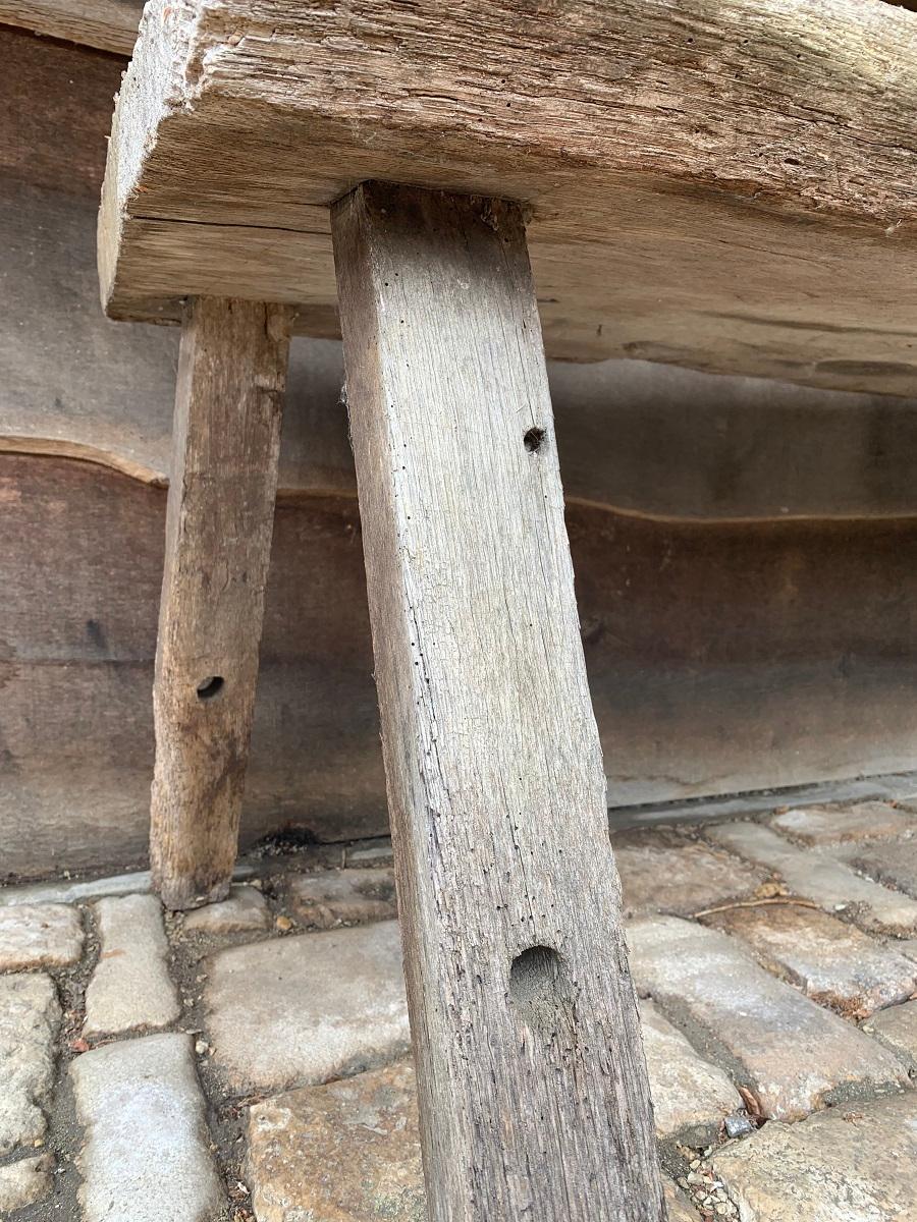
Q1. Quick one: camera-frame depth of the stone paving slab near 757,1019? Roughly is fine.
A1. ~71 cm

